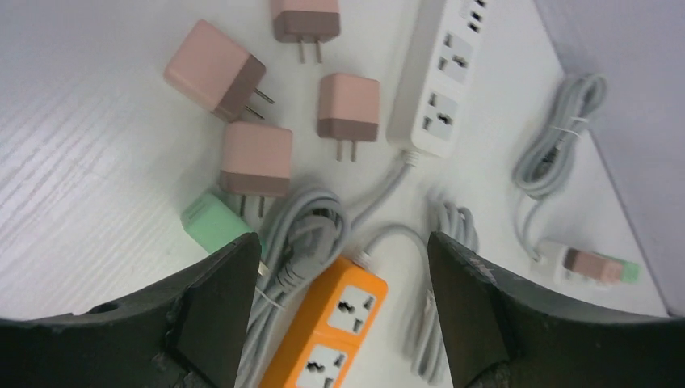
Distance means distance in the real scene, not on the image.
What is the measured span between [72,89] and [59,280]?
106 millimetres

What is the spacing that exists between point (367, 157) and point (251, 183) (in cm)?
10.7

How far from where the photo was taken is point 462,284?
0.104 m

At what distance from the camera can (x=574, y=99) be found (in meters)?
0.392

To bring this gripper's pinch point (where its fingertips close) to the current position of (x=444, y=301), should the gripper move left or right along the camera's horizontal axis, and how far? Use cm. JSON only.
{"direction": "right", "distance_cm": 3.6}

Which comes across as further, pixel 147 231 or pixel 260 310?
pixel 260 310

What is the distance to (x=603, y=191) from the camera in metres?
0.503

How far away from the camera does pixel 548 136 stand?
39.0cm

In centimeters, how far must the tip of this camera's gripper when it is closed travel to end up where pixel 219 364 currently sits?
6.7

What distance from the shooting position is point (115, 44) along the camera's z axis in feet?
0.632

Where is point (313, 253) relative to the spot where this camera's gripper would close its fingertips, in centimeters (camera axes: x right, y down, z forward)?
(-2.1, 2.0, 8.1)

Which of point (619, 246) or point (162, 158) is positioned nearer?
point (162, 158)

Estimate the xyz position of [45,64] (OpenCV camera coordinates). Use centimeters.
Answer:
(-15.7, -6.8, 18.0)

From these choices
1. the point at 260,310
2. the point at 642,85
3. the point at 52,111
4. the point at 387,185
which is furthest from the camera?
the point at 642,85

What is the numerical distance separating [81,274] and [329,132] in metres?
0.174

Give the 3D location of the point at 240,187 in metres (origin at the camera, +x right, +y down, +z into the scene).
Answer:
(-0.066, -0.005, 0.215)

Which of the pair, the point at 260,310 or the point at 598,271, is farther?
the point at 598,271

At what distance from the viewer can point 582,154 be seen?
1.508 feet

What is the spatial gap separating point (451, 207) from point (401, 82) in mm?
117

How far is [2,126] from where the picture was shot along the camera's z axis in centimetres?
17.5

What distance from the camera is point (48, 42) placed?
179mm

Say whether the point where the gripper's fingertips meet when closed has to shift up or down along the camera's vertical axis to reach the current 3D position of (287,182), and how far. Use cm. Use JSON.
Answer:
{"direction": "up", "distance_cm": 2.7}

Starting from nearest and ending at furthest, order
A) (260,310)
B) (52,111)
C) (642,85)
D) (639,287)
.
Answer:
1. (52,111)
2. (260,310)
3. (642,85)
4. (639,287)

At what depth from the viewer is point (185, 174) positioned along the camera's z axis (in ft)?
0.721

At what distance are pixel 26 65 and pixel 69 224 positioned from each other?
0.084 meters

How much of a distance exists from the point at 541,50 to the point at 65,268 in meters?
0.466

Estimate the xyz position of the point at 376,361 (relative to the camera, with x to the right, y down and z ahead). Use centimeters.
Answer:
(2.7, 15.8, 32.9)
